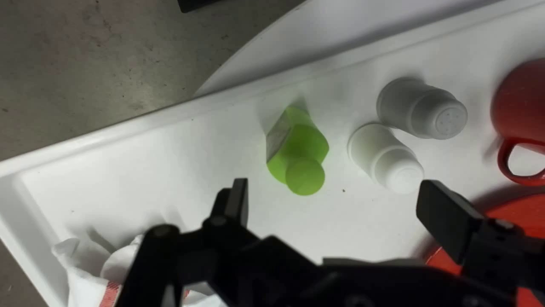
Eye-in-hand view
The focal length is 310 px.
Is a gripper opening of 0.9 inches wide enough to fit around the grey shaker at pixel column 421, row 109? Return a boolean.
False
Vertical direction only, in the image: which way is the grey shaker at pixel column 421, row 109 from the white shaker at pixel column 385, row 157, up or down?
up
